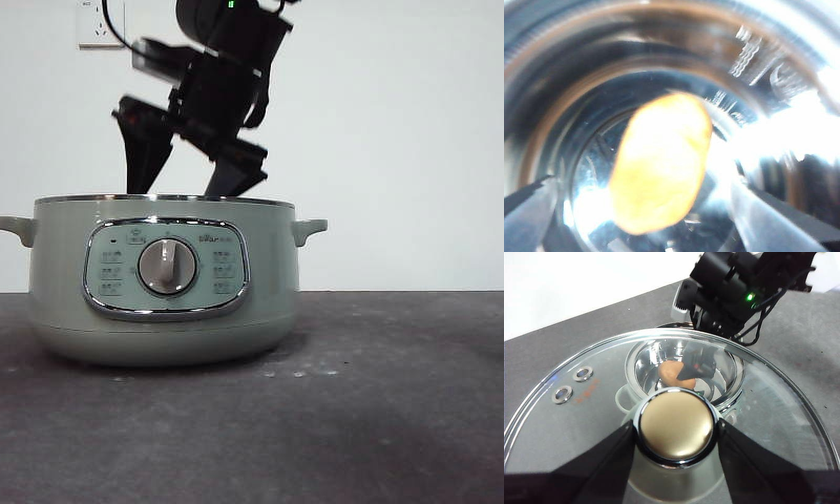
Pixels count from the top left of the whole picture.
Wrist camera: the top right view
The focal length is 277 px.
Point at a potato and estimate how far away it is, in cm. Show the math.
Position in the image: (659, 164)
Edge pixels: (617, 151), (703, 176)
Apparent span = √((703 − 617)² + (176 − 151)²) = 90 px
Physical span ≈ 5.0 cm
Distance from the camera = focal length × physical span ÷ apparent span = 277 × 5.0 ÷ 90 = 15.4 cm
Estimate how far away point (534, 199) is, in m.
0.09
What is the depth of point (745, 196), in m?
0.10
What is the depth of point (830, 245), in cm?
6.3
